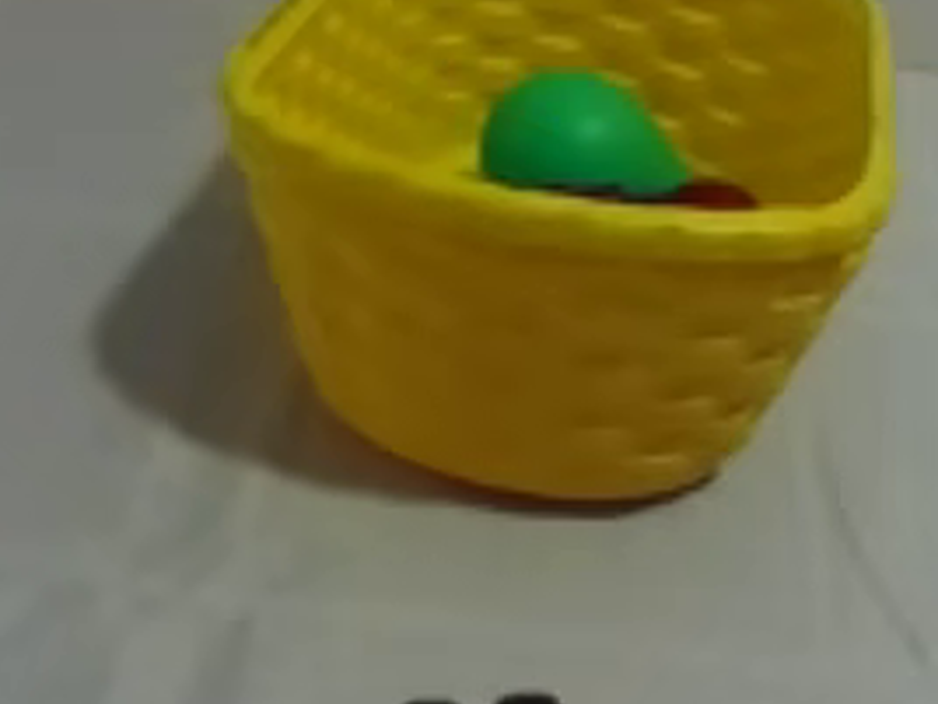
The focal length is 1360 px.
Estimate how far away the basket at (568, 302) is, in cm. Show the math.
Physical span ≈ 17.3 cm
Edge pixels: (222, 75), (843, 292)
Span in the image = √((843 - 222)² + (292 - 75)²) = 658 px
Distance = focal length · physical span / span in the image = 1360 · 17.3 / 658 = 35.8 cm
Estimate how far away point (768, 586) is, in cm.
37.1
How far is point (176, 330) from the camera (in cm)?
44.6
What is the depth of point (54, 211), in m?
0.50
